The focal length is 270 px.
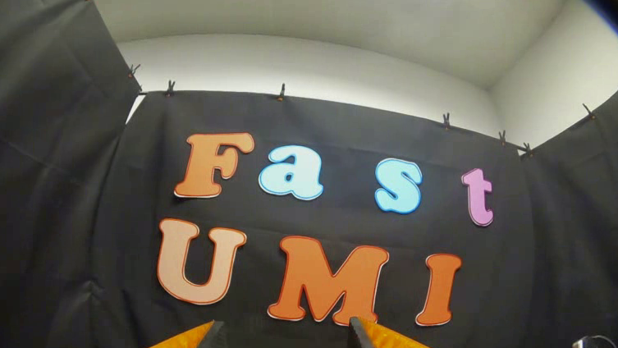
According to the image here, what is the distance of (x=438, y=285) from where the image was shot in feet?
2.316

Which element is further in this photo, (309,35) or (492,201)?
(309,35)

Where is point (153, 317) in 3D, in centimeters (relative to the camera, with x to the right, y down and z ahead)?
(-51.4, 53.8, 64.0)

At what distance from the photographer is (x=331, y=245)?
78.5 centimetres

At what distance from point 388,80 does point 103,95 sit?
2151 millimetres

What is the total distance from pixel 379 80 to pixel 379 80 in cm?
1.2

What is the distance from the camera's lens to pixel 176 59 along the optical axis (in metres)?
2.164

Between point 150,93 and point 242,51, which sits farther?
point 242,51

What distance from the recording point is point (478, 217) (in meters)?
0.812

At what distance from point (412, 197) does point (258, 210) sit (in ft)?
1.749

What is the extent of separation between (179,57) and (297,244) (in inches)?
97.44

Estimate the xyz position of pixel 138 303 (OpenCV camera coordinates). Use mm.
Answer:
(-578, 491, 650)

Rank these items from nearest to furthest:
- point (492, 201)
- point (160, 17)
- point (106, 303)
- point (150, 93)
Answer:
point (106, 303)
point (492, 201)
point (150, 93)
point (160, 17)

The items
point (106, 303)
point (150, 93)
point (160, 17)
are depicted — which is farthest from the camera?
point (160, 17)

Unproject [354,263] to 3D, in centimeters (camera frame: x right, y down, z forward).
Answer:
(14.5, 30.7, 75.8)

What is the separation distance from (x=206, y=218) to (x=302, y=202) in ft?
1.080

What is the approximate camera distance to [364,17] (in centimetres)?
190.8

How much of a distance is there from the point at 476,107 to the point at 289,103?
1885 mm

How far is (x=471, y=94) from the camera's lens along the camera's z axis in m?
2.072

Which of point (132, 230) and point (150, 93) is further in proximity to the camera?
point (150, 93)

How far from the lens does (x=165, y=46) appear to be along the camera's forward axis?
223.0 centimetres

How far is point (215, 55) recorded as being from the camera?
7.199 feet

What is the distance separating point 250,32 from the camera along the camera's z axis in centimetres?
228.4
